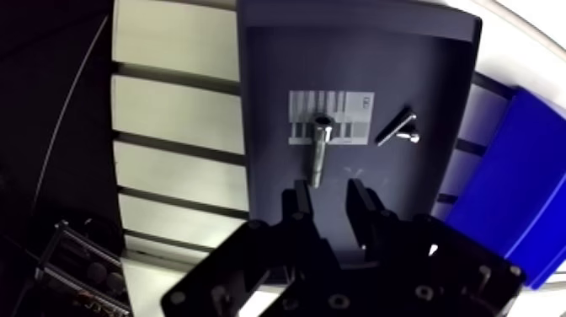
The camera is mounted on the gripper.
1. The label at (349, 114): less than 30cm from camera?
Yes
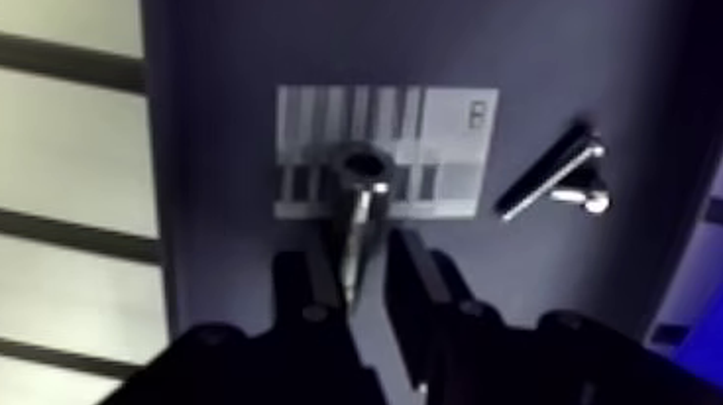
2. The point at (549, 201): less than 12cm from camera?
No
